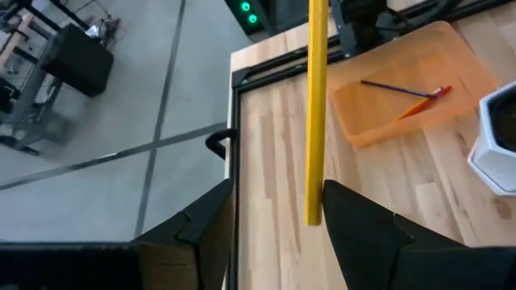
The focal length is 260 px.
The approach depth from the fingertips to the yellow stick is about 15 mm.
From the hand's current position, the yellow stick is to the right.
